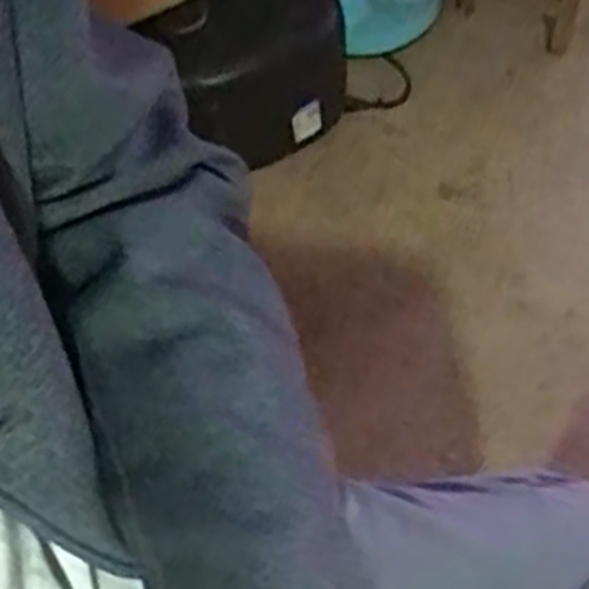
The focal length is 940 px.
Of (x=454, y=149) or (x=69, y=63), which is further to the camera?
(x=454, y=149)

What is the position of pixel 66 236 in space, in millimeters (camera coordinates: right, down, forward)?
(-81, -21, 338)

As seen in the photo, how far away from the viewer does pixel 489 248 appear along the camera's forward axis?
1.162 m

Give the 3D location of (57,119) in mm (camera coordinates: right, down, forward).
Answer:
(-82, -61, 327)

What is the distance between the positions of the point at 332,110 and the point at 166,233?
2.762 ft

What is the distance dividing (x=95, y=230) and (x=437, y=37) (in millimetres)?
1037

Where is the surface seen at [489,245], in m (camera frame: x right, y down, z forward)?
(0.242, -0.061, 1.159)

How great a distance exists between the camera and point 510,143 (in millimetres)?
1156

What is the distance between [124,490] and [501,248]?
36.16 inches

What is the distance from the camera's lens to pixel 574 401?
1.083 m

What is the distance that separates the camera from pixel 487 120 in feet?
3.890

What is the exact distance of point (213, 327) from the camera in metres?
0.325

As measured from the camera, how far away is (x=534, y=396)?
110.4 cm

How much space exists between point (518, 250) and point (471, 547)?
755mm

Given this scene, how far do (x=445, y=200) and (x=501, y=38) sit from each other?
271 millimetres

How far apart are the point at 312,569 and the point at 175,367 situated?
0.081 metres

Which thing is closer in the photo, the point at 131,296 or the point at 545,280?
the point at 131,296

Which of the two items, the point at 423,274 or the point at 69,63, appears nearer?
the point at 69,63

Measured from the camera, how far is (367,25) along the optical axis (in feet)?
4.030

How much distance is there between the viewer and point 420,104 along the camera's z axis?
3.972 ft

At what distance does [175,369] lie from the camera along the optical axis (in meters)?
0.318
